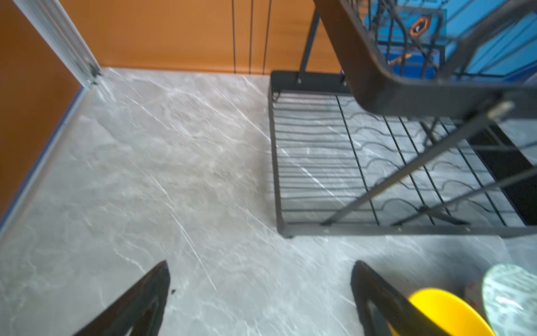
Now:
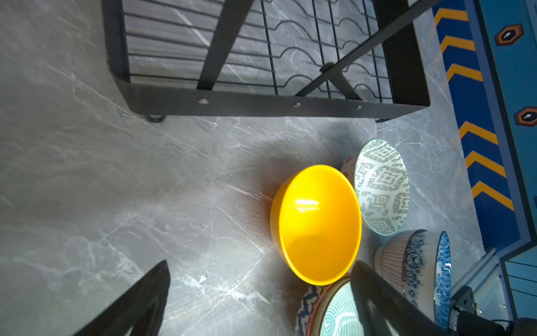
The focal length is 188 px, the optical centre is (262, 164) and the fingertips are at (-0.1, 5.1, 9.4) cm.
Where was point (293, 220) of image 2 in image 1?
out of view
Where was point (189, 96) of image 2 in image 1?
[319, 229]
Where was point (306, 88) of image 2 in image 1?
[406, 220]
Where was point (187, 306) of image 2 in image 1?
out of view
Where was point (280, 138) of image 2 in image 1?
[383, 253]
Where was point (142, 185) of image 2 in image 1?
[279, 286]
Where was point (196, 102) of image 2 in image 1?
[321, 231]
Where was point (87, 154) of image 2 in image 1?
[251, 259]
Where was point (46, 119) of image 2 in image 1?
[234, 237]
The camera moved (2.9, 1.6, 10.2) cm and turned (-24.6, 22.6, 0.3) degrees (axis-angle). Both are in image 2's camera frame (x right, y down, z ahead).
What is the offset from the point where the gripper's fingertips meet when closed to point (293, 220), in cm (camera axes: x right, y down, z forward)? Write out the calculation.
Match in image 1: out of view, so can't triangulate
Estimated depth ≈ 23.4 cm
Right of the camera ≈ 4.0 cm
Down from the camera ≈ 6.5 cm
Offset = (right, down, depth) − fingertips = (4.0, 6.5, 23.4) − (-0.1, 5.1, 9.4) = (4.1, 1.4, 14.0) cm
If I closed now, would that point be between the fingertips? no
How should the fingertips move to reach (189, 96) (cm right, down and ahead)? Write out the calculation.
Match in image 1: (319, 229)
Lens distortion: small
Without the rotation = (319, 229) rotated by (24.6, -22.6, -0.3) degrees = (241, 144)
Shift in x = 241 − 189 = 52 px
Pixels from centre = 241 − 262 = -21 px
Depth = (focal length × move right − pixels from centre × move ahead) ÷ shift = (188 × 2.9 − (-21) × 10.2) ÷ 52 = (545.2 − (-214.2)) ÷ 52 = 759.4 ÷ 52 = 14.6 cm
Right of the camera ≈ -5.6 cm
Down from the camera ≈ -4.9 cm
Offset = (right, down, depth) − fingertips = (-5.6, -4.9, 14.6) − (-0.1, 5.1, 9.4) = (-5.5, -10.0, 5.2) cm
If I closed now, would that point be between the fingertips? no
